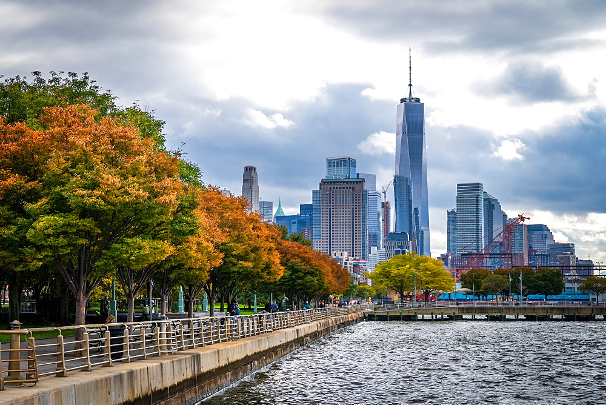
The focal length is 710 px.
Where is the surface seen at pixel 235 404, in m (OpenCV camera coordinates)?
(-2.60, 7.76, 27.52)

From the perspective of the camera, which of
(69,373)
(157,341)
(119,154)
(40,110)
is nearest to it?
(69,373)

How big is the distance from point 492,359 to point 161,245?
80.1 feet

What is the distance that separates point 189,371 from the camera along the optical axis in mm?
26453

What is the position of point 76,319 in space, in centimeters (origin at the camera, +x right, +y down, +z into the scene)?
(-1071, 555, 3381)

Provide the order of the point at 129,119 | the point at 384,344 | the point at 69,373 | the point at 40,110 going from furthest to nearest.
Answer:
the point at 384,344, the point at 129,119, the point at 40,110, the point at 69,373

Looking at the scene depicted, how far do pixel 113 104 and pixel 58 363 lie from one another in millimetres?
36416

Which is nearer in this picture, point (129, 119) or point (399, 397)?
point (399, 397)

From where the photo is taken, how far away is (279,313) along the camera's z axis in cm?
5494

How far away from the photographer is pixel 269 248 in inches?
2724

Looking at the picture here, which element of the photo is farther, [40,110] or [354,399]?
[40,110]

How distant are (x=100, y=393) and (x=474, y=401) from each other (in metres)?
16.2

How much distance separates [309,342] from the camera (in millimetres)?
61281

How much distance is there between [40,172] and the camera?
110ft

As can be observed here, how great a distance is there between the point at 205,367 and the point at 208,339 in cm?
659

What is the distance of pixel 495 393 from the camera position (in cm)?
3142

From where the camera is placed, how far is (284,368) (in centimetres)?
4041

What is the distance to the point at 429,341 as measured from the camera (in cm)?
6788

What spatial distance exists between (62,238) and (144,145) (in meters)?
9.49

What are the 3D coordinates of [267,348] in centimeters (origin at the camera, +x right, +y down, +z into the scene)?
(-208, 860, 4197)

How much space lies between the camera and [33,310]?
78.8 m

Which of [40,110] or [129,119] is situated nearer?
[40,110]

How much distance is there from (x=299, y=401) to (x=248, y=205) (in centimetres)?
4316
